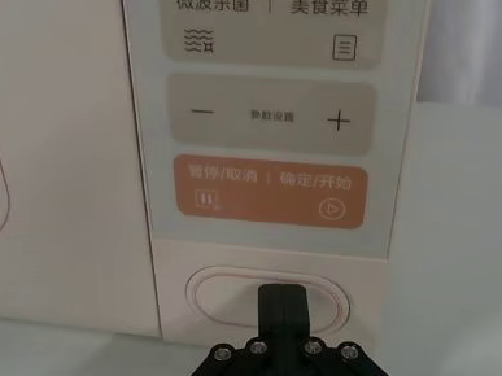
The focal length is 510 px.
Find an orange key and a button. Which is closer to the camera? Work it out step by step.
Orange key: pixel (270, 191), depth ≈ 15.8 cm
Button: pixel (218, 297), depth ≈ 18.3 cm
Depths: 15.8 < 18.3
Closer to the camera: orange key
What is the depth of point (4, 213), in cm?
18.0
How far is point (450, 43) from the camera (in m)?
0.486
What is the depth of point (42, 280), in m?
0.194
